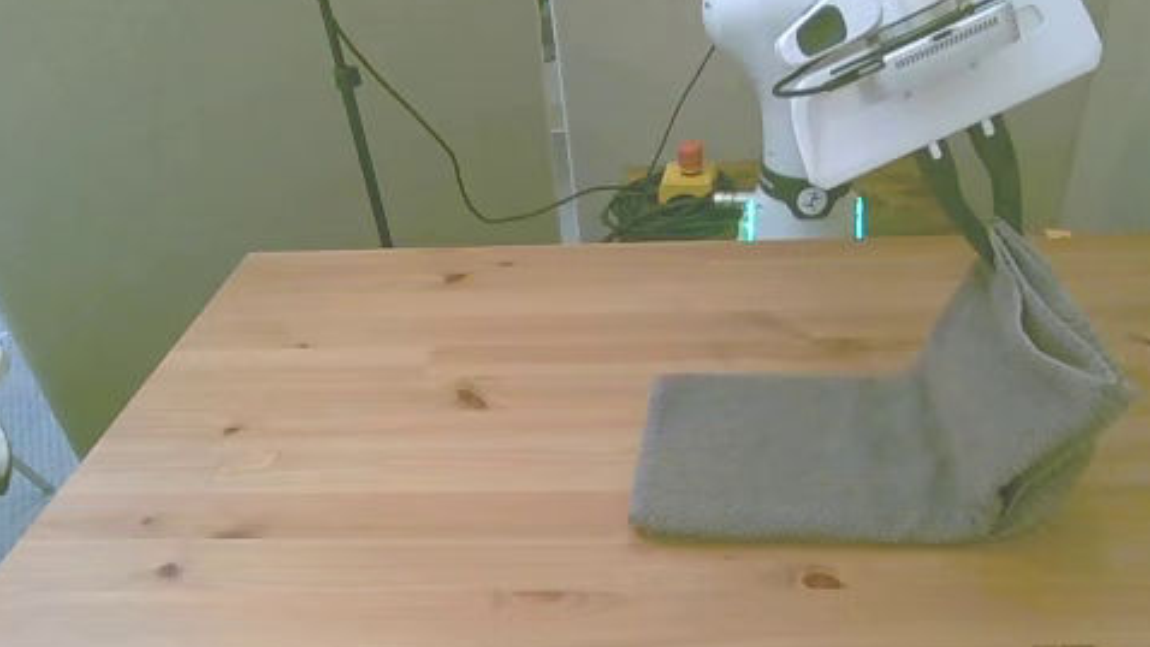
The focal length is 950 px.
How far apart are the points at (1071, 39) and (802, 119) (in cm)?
17.1
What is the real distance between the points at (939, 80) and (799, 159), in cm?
9.9
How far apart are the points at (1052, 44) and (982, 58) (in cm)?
4.3
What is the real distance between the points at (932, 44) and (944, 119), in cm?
4.7
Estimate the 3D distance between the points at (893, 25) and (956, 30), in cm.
4.8
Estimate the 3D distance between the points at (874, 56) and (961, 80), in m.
0.057
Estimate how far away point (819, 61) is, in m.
0.588
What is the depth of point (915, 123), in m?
0.606
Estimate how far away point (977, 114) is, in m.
0.603
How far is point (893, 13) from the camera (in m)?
0.568
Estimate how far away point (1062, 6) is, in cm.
58.3
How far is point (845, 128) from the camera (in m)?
0.610
